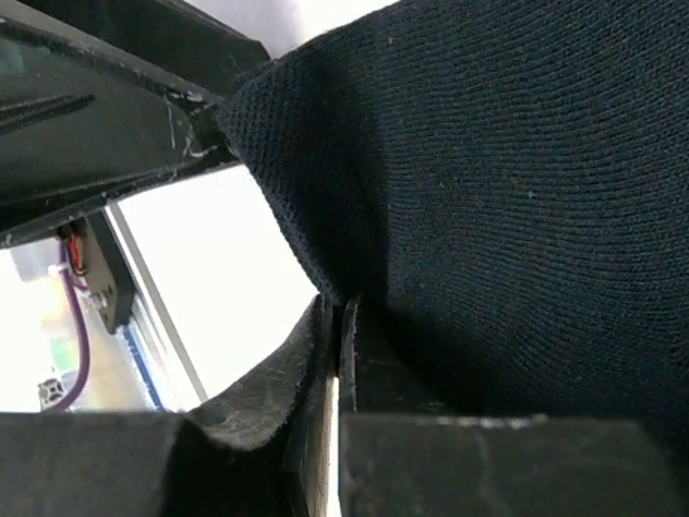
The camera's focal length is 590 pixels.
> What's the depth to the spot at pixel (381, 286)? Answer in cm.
Around 13.7 centimetres
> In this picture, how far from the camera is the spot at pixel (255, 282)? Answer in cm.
Around 20.9 centimetres
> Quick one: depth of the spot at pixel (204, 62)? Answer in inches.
Around 6.0 inches
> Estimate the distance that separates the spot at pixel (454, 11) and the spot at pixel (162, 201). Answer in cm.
Around 19.4 centimetres
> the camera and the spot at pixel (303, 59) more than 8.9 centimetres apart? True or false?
True
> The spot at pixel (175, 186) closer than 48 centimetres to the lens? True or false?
True
